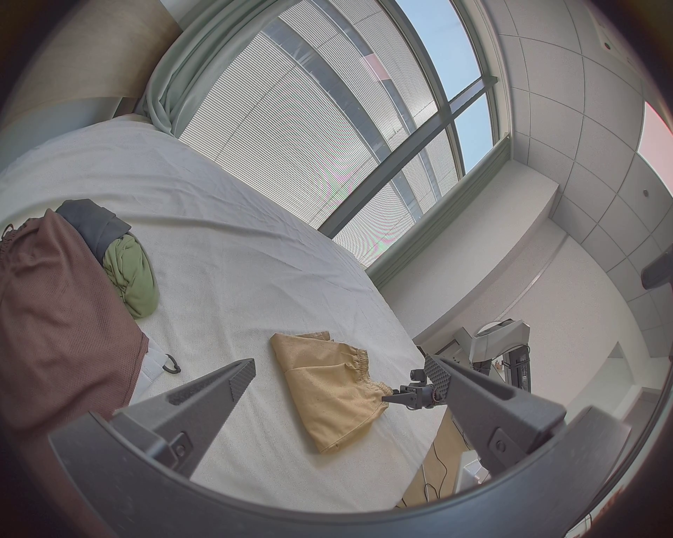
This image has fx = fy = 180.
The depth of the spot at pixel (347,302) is 0.82 metres.
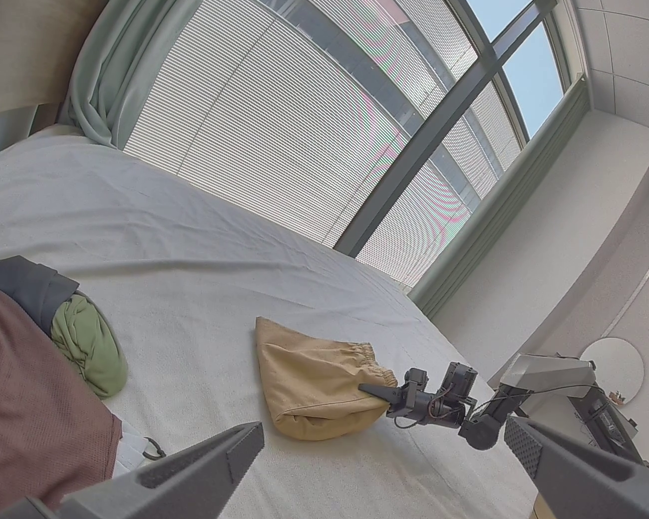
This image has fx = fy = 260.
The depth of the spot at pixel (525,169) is 1.68 metres.
